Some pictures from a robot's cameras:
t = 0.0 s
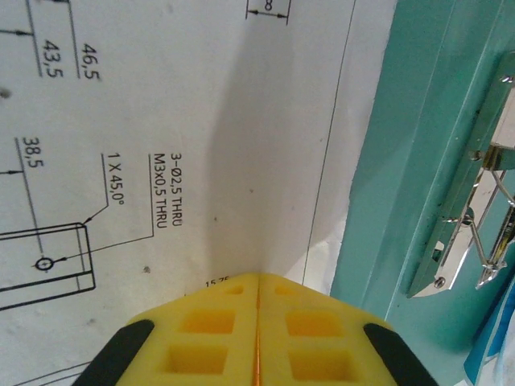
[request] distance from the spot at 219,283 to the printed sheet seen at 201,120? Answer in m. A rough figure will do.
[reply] 0.04
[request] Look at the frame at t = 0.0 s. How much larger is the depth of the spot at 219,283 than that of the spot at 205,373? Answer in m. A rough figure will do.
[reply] 0.02
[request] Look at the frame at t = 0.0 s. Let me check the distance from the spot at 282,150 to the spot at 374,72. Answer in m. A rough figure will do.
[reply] 0.03
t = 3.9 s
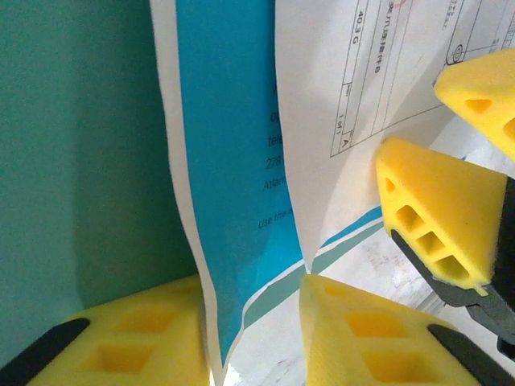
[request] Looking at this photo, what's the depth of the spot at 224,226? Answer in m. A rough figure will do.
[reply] 0.08
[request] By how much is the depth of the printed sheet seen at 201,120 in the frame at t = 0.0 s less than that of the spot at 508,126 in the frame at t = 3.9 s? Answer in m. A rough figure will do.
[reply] 0.02
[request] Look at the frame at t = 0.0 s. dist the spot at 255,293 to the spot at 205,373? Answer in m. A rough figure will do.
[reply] 0.02
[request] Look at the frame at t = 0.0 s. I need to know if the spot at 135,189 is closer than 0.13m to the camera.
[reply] yes
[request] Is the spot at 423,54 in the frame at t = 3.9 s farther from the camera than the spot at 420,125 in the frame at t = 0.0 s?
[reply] yes
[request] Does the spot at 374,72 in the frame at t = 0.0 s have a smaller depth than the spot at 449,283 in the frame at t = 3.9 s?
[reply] yes
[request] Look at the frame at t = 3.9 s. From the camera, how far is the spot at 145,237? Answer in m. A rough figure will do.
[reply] 0.07
